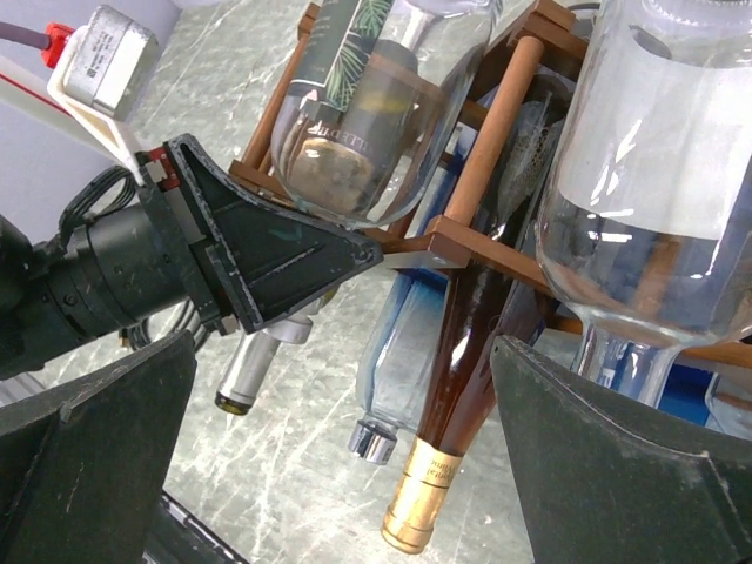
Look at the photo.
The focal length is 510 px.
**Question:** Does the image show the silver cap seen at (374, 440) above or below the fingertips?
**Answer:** Below.

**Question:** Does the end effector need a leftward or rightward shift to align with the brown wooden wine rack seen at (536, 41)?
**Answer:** Right.

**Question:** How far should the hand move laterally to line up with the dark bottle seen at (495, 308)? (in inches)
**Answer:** 3.2 in right.

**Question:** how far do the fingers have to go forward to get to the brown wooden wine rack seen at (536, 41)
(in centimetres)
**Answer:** 15.6 cm.

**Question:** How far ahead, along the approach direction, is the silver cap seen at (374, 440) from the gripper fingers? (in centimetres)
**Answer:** 7.3 cm.

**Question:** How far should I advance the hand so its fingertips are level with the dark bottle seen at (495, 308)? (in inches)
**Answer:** 3.5 in.

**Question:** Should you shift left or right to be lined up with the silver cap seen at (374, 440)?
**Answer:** Right.

